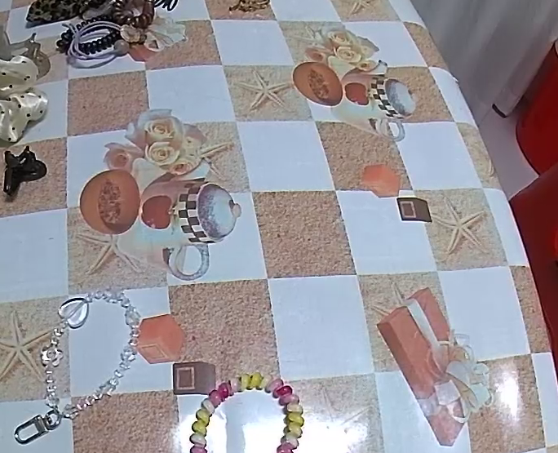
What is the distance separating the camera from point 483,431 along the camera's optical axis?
1.000 ft

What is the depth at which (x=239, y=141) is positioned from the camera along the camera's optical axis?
1.251 ft

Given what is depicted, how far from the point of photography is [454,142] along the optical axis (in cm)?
41.6

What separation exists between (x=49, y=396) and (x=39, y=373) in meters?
0.02

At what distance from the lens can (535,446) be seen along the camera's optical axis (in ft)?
0.99

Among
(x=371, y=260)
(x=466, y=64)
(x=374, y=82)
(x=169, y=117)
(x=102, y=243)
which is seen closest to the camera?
(x=102, y=243)

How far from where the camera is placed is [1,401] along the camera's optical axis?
0.26 meters

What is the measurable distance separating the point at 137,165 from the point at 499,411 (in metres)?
0.31

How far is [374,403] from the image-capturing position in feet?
0.99

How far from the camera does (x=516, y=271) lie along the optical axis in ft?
1.20

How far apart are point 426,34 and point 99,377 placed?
45.0 cm

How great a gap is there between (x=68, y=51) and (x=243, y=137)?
17.1cm

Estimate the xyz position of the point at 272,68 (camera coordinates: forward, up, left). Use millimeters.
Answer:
(429, 139, -1)

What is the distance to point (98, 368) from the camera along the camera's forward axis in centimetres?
28.0

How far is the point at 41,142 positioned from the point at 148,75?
4.21 inches

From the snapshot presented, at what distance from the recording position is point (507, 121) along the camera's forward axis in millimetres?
1375

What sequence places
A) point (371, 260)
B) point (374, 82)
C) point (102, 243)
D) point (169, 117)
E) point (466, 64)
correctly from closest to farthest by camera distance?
point (102, 243) < point (371, 260) < point (169, 117) < point (374, 82) < point (466, 64)

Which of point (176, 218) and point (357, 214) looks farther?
point (357, 214)

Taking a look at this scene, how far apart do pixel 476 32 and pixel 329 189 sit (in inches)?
32.62

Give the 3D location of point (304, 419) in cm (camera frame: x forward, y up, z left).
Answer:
(29.0, -11.5, -1.8)

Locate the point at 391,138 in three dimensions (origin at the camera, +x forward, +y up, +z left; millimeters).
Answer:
(410, 76, -95)

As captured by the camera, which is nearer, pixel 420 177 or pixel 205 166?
pixel 205 166

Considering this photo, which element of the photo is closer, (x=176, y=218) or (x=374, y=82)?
(x=176, y=218)
